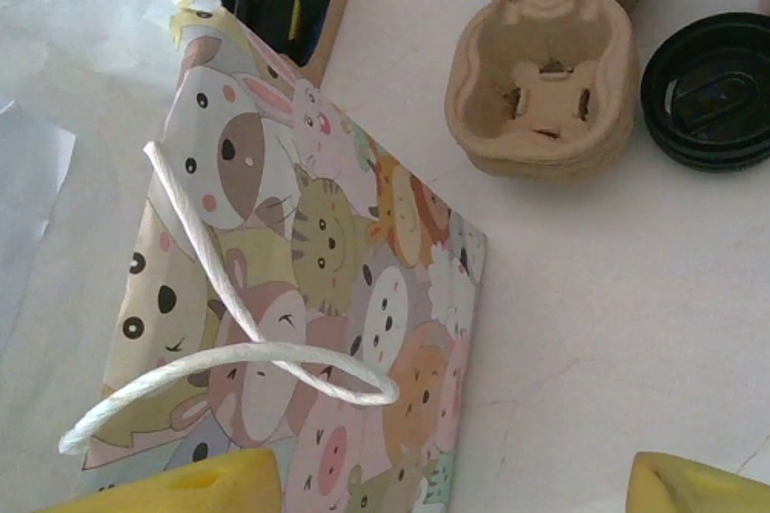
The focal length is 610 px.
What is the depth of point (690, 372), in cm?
34.5
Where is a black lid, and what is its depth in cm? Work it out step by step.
Location: (727, 86)
Edges: (727, 14), (727, 169)
Span in pixels = 169 - 14 = 155 px
Actual span ≈ 9.1 cm
Distance = focal length × actual span / span in pixels = 610 × 9.1 / 155 = 35.8 cm
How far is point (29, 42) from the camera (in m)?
0.242
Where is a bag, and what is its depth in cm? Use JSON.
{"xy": [286, 232], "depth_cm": 20.7}
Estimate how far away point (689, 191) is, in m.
0.373
